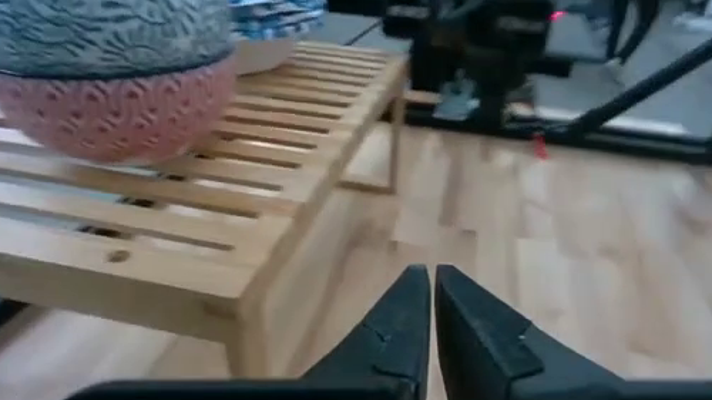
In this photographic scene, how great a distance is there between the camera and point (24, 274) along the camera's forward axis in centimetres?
19.5

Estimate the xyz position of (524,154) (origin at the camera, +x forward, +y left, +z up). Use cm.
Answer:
(69.5, -26.1, 7.0)

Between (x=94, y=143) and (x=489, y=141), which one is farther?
(x=489, y=141)

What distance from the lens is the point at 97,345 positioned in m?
0.371

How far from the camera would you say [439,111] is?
78.2cm

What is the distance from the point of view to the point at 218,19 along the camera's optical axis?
0.237m

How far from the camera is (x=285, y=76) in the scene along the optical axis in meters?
0.417

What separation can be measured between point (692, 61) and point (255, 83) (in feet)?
2.044

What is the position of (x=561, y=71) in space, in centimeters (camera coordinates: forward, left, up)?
(106.2, -48.9, 30.4)

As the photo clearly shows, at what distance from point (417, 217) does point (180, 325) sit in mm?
378

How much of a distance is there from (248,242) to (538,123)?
668mm

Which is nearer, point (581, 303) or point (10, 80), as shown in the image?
point (10, 80)

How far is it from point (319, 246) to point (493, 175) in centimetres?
28.5

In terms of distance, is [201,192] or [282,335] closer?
[201,192]

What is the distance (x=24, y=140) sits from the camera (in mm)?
284

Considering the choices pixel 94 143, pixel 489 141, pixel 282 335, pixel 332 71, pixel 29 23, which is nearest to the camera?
pixel 29 23

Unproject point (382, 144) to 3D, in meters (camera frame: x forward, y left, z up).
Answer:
(0.692, -0.041, 0.083)

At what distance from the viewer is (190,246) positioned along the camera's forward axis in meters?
0.204

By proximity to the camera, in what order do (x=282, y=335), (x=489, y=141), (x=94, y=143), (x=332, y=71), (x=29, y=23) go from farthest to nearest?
(x=489, y=141)
(x=332, y=71)
(x=282, y=335)
(x=94, y=143)
(x=29, y=23)

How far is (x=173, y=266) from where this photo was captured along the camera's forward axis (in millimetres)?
187

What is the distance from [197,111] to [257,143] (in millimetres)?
59

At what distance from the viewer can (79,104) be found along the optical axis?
209 mm

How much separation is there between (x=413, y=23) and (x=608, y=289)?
14.04 inches
